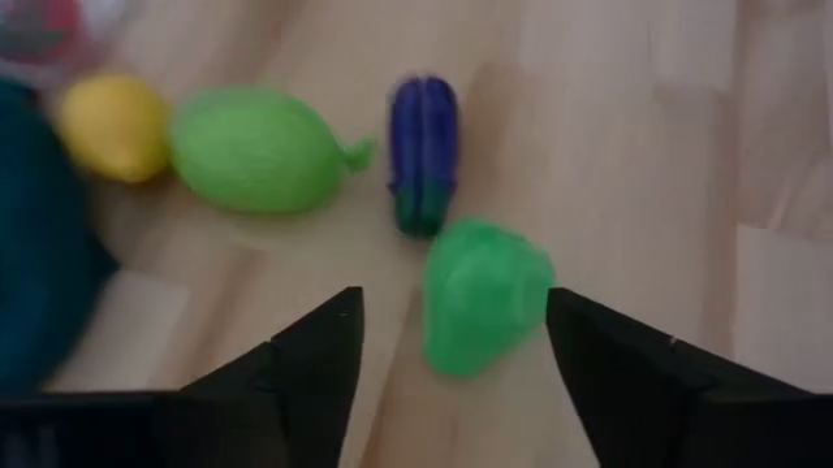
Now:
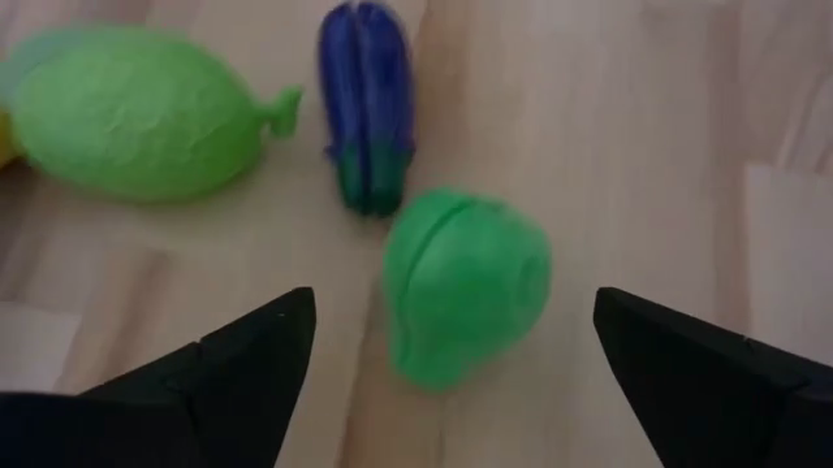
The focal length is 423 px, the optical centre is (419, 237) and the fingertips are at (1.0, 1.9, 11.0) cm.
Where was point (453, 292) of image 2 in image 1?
[473, 299]
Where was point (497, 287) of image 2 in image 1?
[507, 300]
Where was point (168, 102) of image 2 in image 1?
[278, 145]
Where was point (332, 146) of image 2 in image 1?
[393, 182]
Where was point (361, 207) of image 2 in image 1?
[411, 230]
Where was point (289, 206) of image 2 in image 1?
[355, 225]
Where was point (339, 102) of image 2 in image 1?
[402, 149]
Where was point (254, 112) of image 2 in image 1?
[338, 155]
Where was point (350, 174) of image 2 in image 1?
[405, 205]
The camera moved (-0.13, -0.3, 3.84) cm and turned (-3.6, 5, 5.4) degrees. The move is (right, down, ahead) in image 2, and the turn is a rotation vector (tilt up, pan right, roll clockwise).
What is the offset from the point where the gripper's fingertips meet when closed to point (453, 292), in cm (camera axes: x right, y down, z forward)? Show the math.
Same point in image 1: (473, 299)
Lens distortion: small
Without the rotation = (473, 299) rotated by (3.6, -5, -5.4) degrees = (440, 268)
Disparity in y = 268 - 292 = -24 px
Pixels from centre = 268 - 237 = 31 px
Depth = (focal length * move down - pixels from centre * move ahead) / disparity = (423 * (-0.3) - 31 * 3.84) / (-24) = (-126.9 - 119.04) / (-24) = -245.94 / (-24) = 10.2 cm
Right of the camera = (x - centre x) * depth / focal length = (453 - 419) * 10.2 / 423 = 0.8 cm
Down from the camera = (y - centre y) * depth / focal length = (292 - 237) * 10.2 / 423 = 1.3 cm
From the fingertips = (right, down, depth) - fingertips = (0.8, 1.3, 10.2) - (1.0, 1.9, 11.0) = (-0.2, -0.6, -0.8) cm
If I closed now, would that point be between the fingertips? yes
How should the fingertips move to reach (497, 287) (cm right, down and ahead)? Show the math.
Same point in image 1: (507, 300)
Lens distortion: small
Without the rotation = (507, 300) rotated by (3.6, -5, -5.4) degrees = (473, 266)
Disparity in x = 473 - 497 = -24 px
Pixels from centre = 473 - 419 = 54 px
Depth = (focal length * move right - pixels from centre * move ahead) / disparity = (423 * (-0.13) - 54 * 3.84) / (-24) = (-54.99 - 207.36) / (-24) = -262.35 / (-24) = 10.9 cm
Right of the camera = (x - centre x) * depth / focal length = (497 - 419) * 10.9 / 423 = 2.0 cm
Down from the camera = (y - centre y) * depth / focal length = (287 - 237) * 10.9 / 423 = 1.3 cm
From the fingertips = (right, down, depth) - fingertips = (2.0, 1.3, 10.9) - (1.0, 1.9, 11.0) = (1.0, -0.6, -0.1) cm
If I closed now, would that point be between the fingertips? yes
